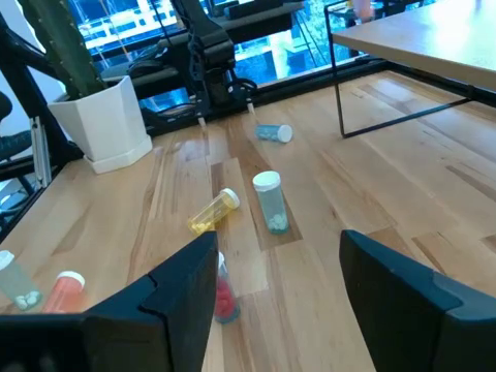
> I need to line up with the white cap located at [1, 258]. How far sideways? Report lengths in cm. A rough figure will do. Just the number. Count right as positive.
-25
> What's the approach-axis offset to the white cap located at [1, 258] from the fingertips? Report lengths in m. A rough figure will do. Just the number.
0.18
